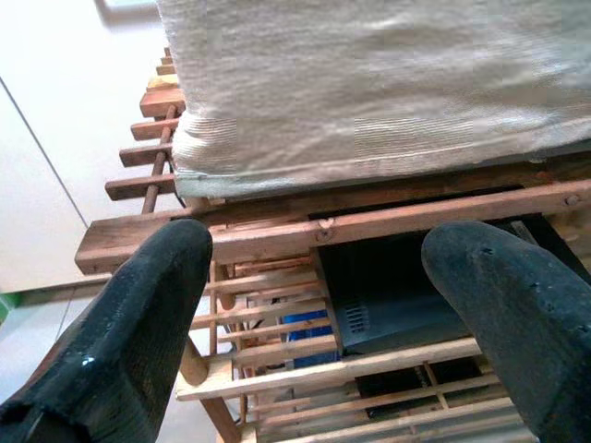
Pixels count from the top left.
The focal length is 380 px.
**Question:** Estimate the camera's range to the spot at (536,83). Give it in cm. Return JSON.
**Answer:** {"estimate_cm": 19.8}

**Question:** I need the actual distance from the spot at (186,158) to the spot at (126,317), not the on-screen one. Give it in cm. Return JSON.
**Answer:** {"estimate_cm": 16.7}

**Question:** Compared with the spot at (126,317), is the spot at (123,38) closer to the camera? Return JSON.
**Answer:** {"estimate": false}

